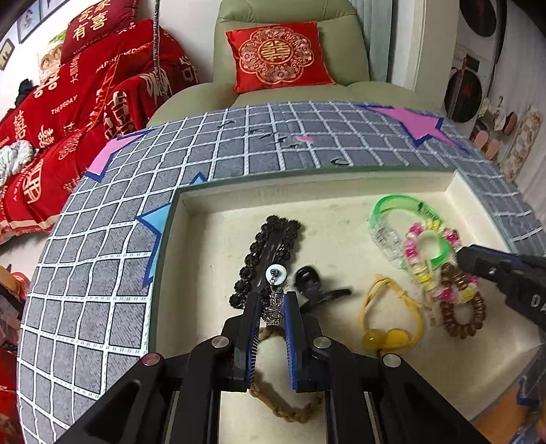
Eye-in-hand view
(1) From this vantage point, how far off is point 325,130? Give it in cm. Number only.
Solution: 30.5
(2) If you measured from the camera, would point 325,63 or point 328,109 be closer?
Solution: point 328,109
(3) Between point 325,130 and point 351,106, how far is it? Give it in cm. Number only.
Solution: 13.4
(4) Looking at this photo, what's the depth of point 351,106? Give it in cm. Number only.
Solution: 37.6
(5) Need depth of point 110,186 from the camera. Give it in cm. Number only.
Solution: 25.7
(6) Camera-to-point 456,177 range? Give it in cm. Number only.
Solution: 19.0
